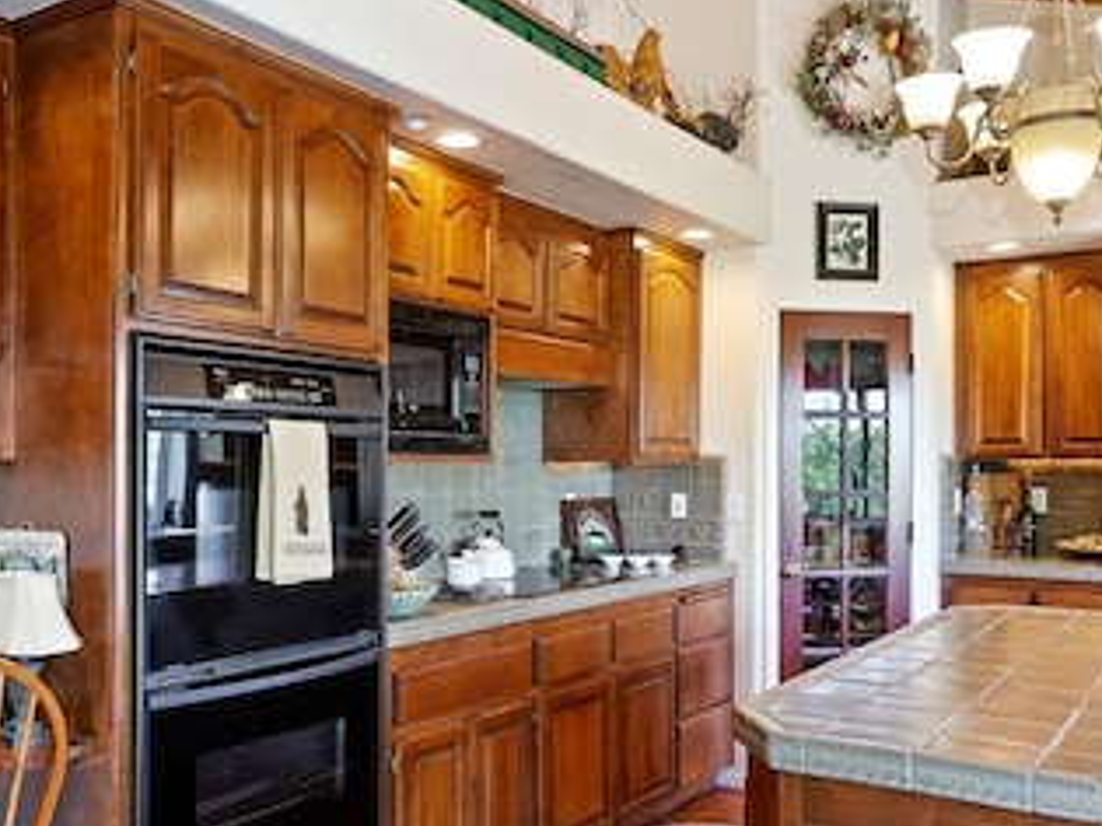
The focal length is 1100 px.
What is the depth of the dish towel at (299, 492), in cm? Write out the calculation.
Opposite edges: (293, 418), (293, 584)
Real size ≈ 37.9 cm
Size in the image = 584 − 418 = 166 px
Depth = focal length × real size ÷ size in the image = 1100 × 37.9 ÷ 166 = 251.1 cm
